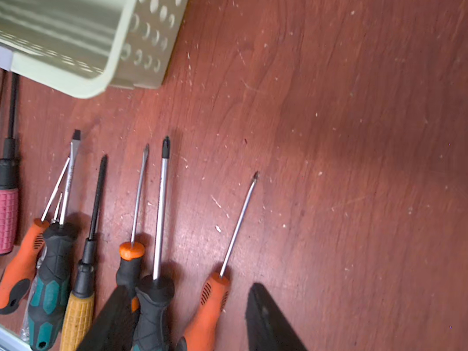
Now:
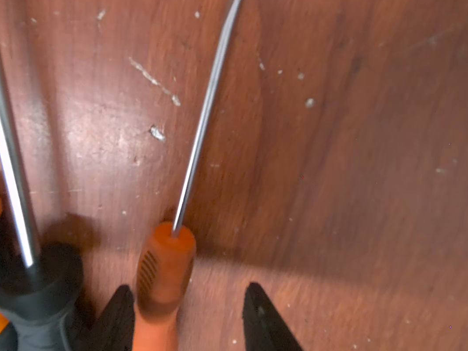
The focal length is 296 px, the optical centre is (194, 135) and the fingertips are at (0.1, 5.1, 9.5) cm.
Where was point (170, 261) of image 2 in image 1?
[218, 290]
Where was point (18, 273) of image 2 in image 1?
[147, 281]
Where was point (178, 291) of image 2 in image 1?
[219, 308]
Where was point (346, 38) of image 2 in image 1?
[297, 202]
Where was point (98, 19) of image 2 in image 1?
[201, 179]
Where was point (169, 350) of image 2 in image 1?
[211, 342]
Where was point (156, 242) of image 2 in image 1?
[212, 279]
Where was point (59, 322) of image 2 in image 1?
[161, 311]
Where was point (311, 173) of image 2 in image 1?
[286, 259]
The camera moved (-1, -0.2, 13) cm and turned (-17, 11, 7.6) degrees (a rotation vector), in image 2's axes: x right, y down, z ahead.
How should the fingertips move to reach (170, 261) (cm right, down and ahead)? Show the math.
In image 1: (218, 290)
Lens distortion: small, but non-square pixels can throw off triangulation
Depth by eye ~ 9.1 cm
Right of the camera ~ -0.7 cm
Down from the camera ~ 3.6 cm
Offset = (right, down, depth) - fingertips = (-0.7, 3.6, 9.1) - (0.1, 5.1, 9.5) = (-0.8, -1.5, -0.4) cm
Between the fingers? maybe
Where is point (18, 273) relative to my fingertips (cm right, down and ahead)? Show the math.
In image 1: (147, 281)
Lens distortion: small
With the camera's turn undone = (147, 281) rotated by (17, -11, -7.6) degrees = (107, 195)
Parallax in x = 107 - 18 = 89 px
Pixels from centre = 107 - 194 = -87 px
Depth = (focal length * move right - pixels from centre * move ahead) / parallax = (296 * (-1) - (-87) * 13) / 89 = (-296 - (-1131)) / 89 = 835 / 89 = 9.4 cm
Right of the camera ~ -5.6 cm
Down from the camera ~ 4.1 cm
Offset = (right, down, depth) - fingertips = (-5.6, 4.1, 9.4) - (0.1, 5.1, 9.5) = (-5.7, -1.0, -0.1) cm
Between the fingers? no
